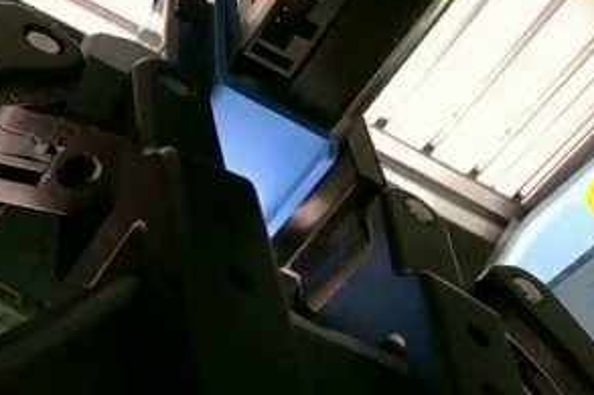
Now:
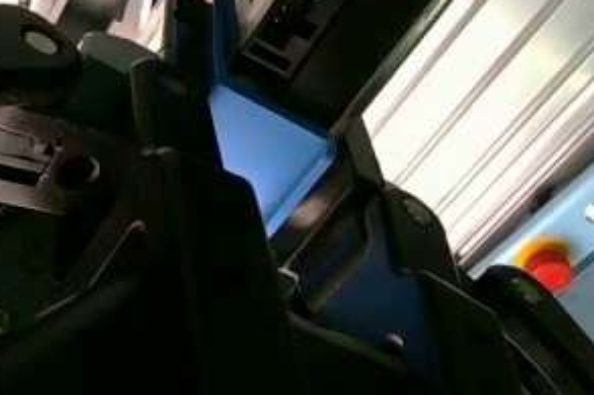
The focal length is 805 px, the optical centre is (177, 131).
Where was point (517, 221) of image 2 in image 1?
[589, 152]
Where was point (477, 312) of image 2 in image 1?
on the gripper
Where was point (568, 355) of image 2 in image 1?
on the gripper
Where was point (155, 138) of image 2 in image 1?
on the gripper
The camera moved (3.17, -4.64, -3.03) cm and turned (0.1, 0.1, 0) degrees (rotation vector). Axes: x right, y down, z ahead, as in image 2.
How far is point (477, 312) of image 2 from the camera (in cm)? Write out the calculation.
In image 1: it moves with the camera, so can't triangulate
Estimated depth: about 10.4 cm
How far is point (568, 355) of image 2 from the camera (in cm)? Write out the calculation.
In image 1: it moves with the camera, so can't triangulate
Estimated depth: about 11.3 cm
